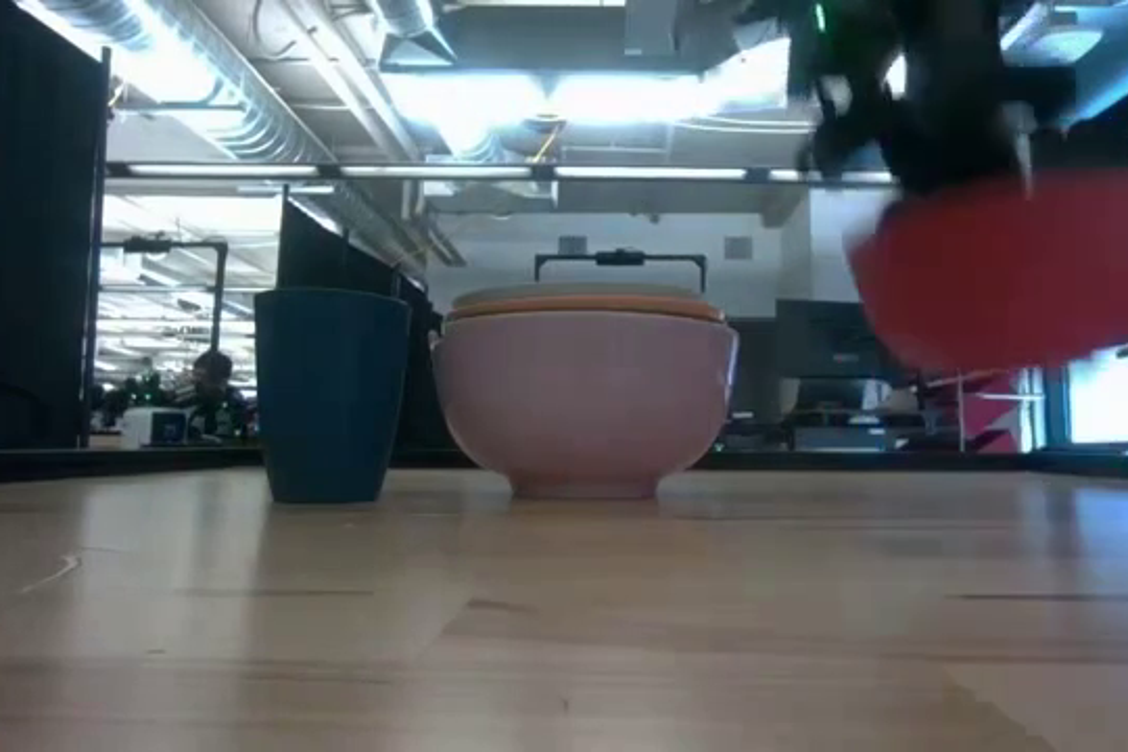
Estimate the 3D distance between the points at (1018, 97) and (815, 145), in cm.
12.9
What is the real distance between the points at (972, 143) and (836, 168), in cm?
7.9
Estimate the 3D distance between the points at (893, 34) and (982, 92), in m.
0.130
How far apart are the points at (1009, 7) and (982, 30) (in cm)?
5.3
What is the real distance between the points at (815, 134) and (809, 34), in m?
0.066
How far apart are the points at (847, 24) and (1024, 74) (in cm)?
13.6
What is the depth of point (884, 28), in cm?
42.6
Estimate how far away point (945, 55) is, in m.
0.411
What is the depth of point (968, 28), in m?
0.410
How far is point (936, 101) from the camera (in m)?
0.348
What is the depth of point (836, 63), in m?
0.442
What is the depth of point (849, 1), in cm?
43.3
